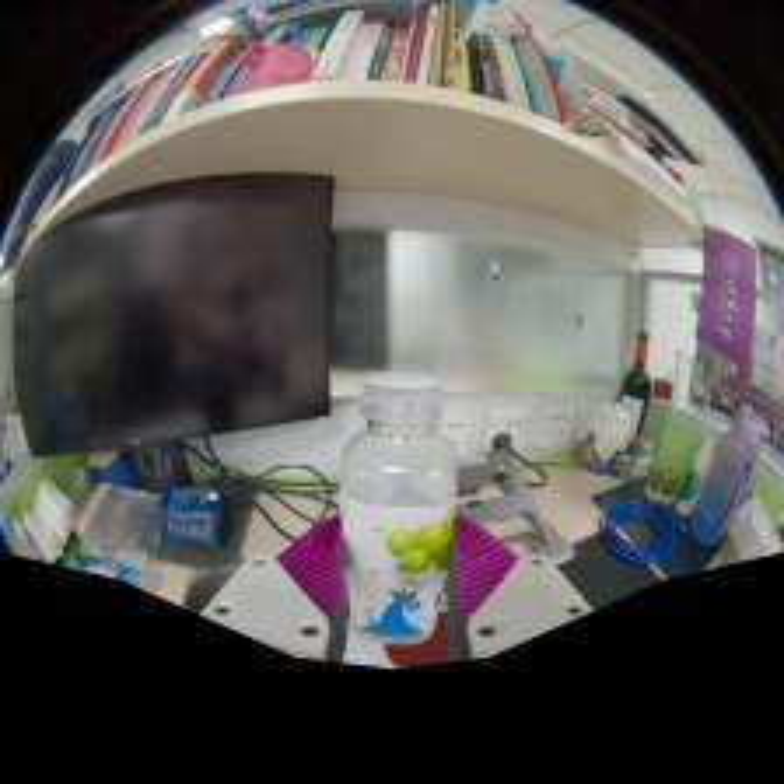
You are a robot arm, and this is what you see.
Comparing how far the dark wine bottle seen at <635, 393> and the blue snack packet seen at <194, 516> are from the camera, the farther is the dark wine bottle.
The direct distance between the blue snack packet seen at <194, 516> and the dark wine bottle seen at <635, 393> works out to 79.2 cm.
